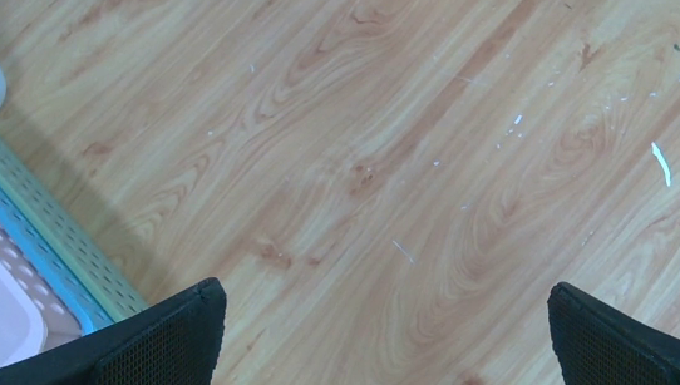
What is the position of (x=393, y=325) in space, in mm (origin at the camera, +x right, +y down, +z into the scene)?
(38, 93, 374)

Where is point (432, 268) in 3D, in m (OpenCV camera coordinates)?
(0.066, 0.055, 0.380)

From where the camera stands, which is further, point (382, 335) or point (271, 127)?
point (271, 127)

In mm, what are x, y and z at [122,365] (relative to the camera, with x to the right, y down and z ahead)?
(-37, 30, 94)

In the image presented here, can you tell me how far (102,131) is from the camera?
0.472 m

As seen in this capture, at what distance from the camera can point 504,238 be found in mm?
376

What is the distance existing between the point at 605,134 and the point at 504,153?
0.074 m

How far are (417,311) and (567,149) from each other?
6.37 inches

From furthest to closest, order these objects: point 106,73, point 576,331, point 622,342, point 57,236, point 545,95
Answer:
point 106,73
point 545,95
point 57,236
point 576,331
point 622,342

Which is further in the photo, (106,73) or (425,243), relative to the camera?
(106,73)

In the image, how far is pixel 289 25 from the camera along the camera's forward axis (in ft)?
1.534

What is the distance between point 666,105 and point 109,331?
1.334 ft

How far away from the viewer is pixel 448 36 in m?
0.435

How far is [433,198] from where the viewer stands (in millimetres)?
396

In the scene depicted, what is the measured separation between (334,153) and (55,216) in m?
0.210

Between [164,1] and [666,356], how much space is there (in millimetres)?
505

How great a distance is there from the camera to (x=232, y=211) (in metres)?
0.426

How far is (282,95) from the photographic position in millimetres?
448

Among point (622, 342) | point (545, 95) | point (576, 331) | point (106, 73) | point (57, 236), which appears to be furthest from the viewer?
point (106, 73)

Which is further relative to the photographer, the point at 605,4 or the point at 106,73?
the point at 106,73

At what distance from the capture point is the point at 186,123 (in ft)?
1.503

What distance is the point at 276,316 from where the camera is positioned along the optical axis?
39.3 centimetres

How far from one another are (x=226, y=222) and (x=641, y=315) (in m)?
0.305
